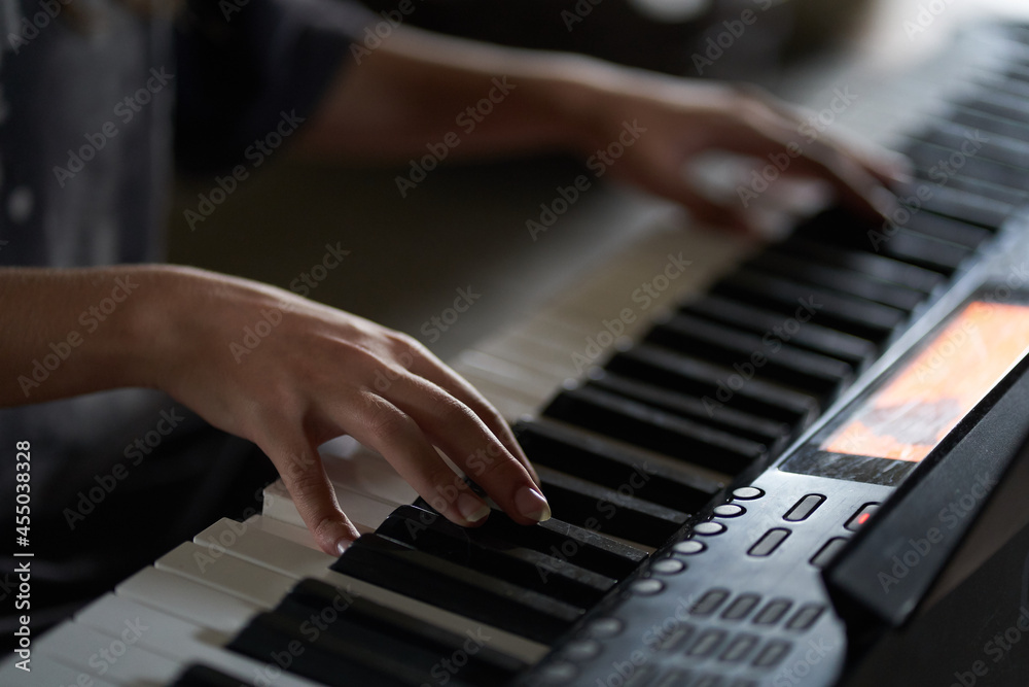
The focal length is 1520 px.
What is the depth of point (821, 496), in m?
0.540
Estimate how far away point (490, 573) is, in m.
0.523
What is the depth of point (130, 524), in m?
0.736
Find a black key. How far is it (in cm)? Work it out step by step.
Pixel: (457, 589)
Opposite edges: (346, 552), (570, 624)
Apparent size = √((570 − 346)² + (624 − 552)²) = 235 px
True size ≈ 8.0 cm
Depth = focal length × true size / apparent size = 1520 × 8.0 / 235 = 51.7 cm
